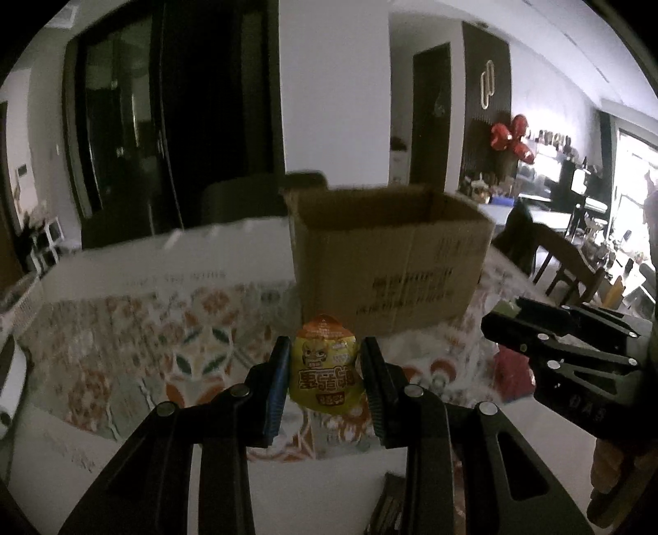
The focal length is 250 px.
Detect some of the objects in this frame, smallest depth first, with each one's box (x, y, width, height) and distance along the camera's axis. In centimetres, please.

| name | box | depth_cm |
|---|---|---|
| cardboard box | [287, 186, 207, 151] | 23.7 |
| black chair | [201, 172, 126, 53] | 64.9 |
| red balloon | [510, 141, 25, 24] | 165.9 |
| red balloon | [491, 123, 22, 28] | 174.7 |
| white appliance | [389, 151, 21, 34] | 311.6 |

